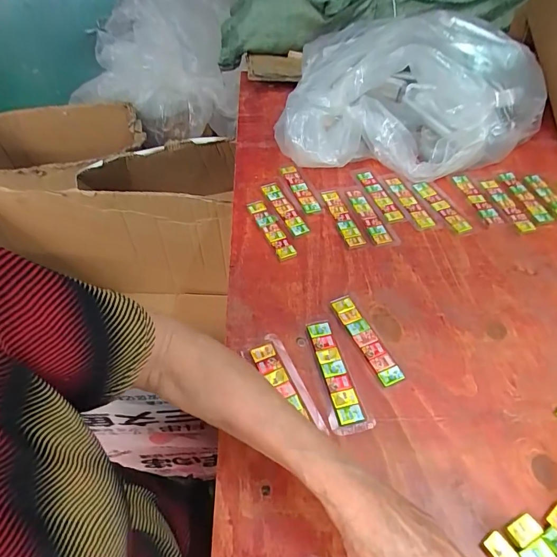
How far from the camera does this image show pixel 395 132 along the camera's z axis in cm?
63.2

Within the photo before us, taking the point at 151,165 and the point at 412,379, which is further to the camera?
the point at 151,165

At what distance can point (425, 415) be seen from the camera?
40.1 cm

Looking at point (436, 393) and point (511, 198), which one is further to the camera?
point (511, 198)

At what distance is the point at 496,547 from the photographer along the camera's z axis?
1.061 feet

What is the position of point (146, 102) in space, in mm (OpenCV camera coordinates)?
(-510, -679, 1495)

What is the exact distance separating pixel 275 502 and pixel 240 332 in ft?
0.607

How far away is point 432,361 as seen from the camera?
43.8 centimetres

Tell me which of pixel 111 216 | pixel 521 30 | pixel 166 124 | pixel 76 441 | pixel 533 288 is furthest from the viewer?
pixel 166 124

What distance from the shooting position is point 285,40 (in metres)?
1.015

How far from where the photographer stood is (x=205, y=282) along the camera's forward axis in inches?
36.67

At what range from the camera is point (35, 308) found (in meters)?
0.226

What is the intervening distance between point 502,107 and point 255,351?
0.571m

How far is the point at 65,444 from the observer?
0.261 meters

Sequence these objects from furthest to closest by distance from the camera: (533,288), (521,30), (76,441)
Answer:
1. (521,30)
2. (533,288)
3. (76,441)

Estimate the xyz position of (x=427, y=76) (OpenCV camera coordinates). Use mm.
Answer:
(265, -360, 692)

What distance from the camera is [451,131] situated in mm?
625

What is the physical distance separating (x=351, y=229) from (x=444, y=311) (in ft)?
0.563

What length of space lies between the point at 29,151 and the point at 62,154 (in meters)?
0.129

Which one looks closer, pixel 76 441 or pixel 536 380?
pixel 76 441

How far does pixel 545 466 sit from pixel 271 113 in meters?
0.743

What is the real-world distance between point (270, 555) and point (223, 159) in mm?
1016

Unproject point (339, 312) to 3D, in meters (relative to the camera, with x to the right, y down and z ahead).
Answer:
(0.074, 0.041, 0.472)
